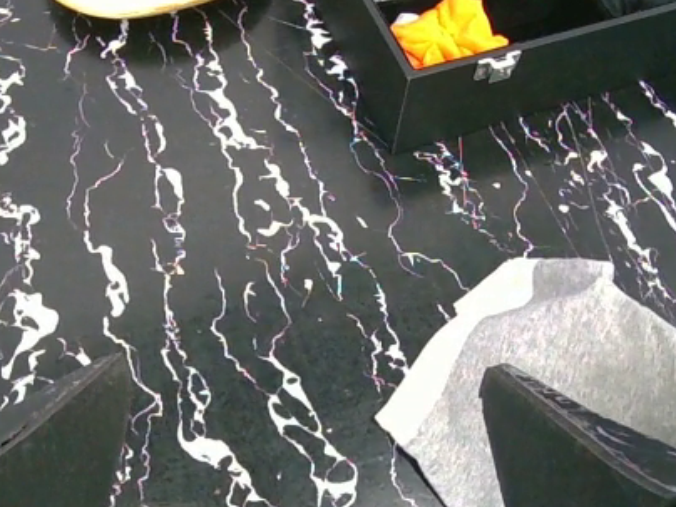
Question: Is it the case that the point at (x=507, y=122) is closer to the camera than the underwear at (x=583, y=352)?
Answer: No.

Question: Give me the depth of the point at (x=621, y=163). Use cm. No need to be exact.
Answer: 49

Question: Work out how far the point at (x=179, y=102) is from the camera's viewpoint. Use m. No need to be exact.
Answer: 0.49

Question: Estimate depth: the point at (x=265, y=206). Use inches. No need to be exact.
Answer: 18

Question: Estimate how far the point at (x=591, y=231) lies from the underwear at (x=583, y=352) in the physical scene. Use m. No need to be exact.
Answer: 0.09

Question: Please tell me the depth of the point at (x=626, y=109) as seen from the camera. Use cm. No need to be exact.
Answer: 51

